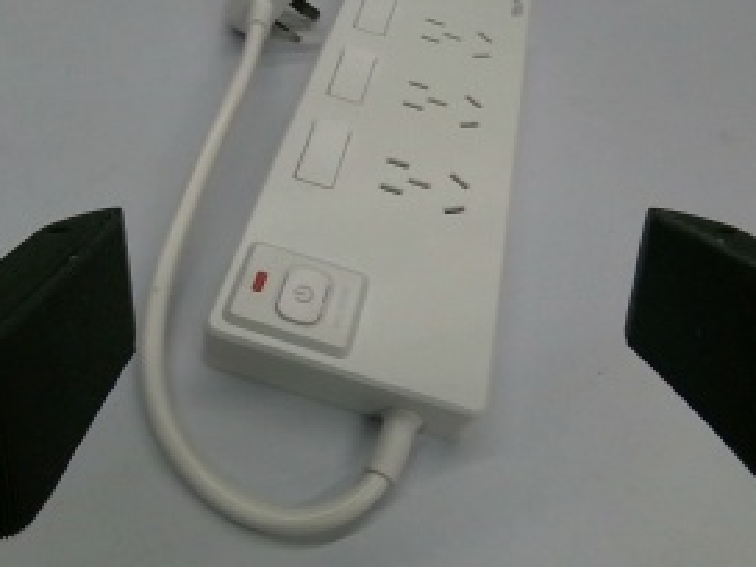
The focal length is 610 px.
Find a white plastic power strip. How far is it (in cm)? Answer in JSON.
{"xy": [357, 307], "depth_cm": 18.6}
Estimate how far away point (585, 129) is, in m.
0.287
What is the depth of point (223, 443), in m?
0.181
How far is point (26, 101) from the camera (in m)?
0.239
